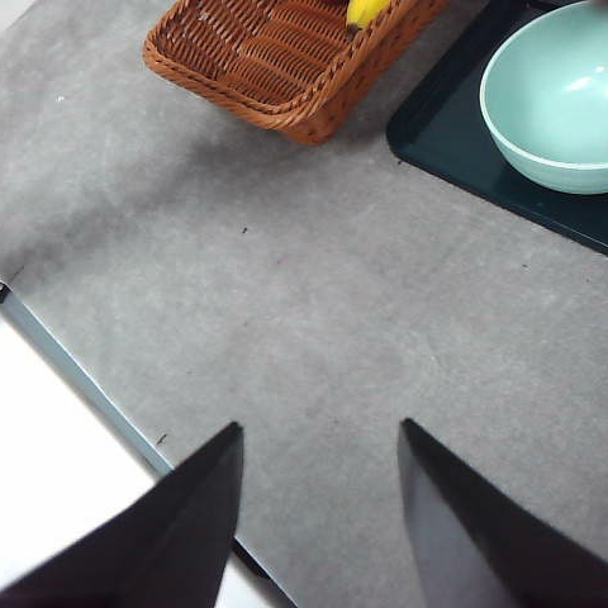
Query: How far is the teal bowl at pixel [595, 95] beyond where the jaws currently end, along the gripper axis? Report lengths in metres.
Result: About 0.281 meters
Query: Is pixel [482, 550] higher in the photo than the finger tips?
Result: No
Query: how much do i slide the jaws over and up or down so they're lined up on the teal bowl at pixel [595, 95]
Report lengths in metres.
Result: Right 0.175 meters / up 0.063 meters
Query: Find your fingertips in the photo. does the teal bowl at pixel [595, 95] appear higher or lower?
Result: Higher
